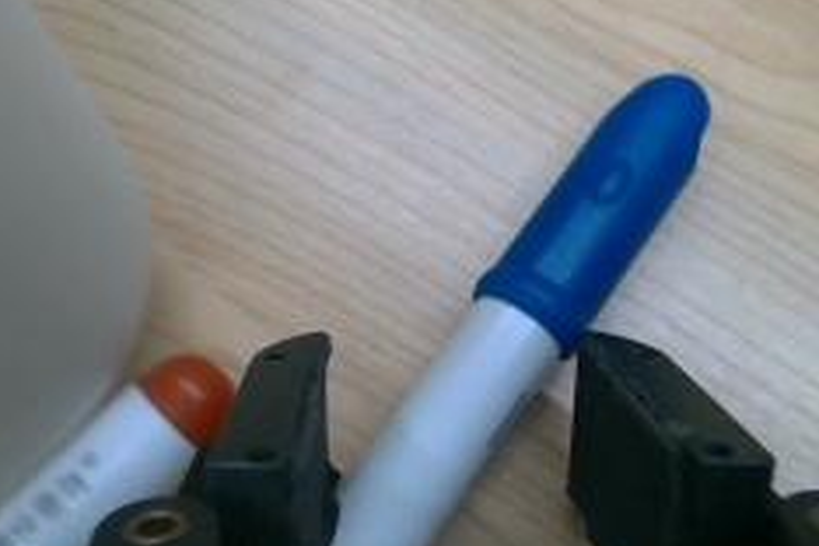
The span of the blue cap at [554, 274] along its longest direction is 1.5 in.
